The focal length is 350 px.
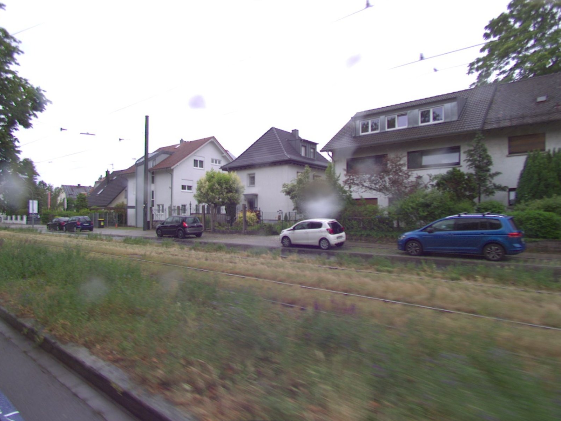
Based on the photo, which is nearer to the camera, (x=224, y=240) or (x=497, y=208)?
(x=497, y=208)

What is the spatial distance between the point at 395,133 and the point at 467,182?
301 inches

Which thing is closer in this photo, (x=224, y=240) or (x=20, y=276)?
(x=20, y=276)

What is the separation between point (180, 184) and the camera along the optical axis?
40.8m

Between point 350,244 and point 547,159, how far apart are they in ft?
33.3

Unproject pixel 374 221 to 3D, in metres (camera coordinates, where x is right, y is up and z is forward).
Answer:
(5.22, -0.60, 19.89)

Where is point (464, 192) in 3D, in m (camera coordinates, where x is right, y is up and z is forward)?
(9.18, 0.89, 18.06)

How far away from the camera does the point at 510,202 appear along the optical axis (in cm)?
2049

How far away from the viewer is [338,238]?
17.4 meters

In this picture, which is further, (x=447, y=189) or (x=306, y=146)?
(x=306, y=146)

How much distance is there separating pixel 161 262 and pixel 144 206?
1284 inches

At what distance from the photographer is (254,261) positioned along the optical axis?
11.9 metres

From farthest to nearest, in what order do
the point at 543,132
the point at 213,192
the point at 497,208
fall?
the point at 213,192 → the point at 543,132 → the point at 497,208

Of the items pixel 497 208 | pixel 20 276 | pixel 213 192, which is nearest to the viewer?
pixel 20 276

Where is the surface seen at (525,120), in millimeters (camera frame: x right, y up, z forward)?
(13193, 4710, 19673)

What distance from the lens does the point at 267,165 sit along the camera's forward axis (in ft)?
114

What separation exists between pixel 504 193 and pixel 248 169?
75.5ft

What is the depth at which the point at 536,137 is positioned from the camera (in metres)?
19.8

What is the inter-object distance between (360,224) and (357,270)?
10629 millimetres

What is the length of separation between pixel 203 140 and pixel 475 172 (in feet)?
105

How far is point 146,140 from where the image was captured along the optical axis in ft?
112

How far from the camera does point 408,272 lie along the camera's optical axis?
10018 mm

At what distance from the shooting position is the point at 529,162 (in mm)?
17838
